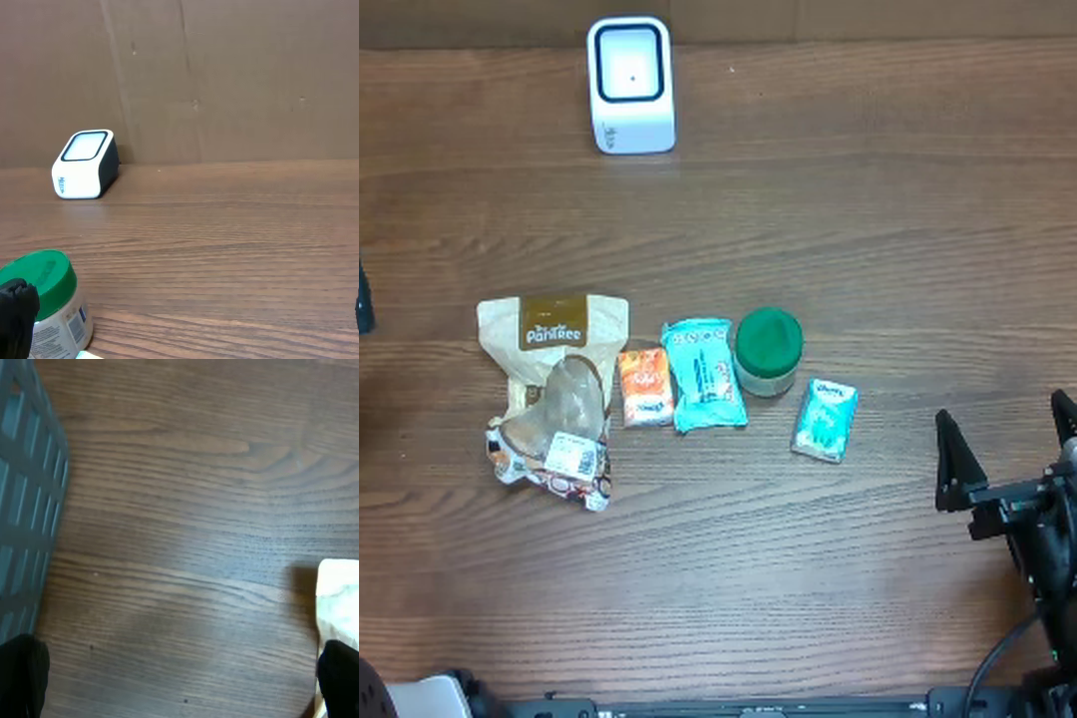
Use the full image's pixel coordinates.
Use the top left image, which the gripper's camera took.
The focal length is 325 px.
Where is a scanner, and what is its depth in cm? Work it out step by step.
Position in the image: (86, 164)
Edge pixels: (53, 164), (119, 164)
Size in pixels = 119 - 53 = 66 px
Actual size ≈ 11.7 cm
Distance = focal length * actual size / size in pixels = 325 * 11.7 / 66 = 57.6 cm
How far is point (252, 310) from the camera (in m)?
0.309
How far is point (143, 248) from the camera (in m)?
0.416
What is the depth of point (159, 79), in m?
0.598
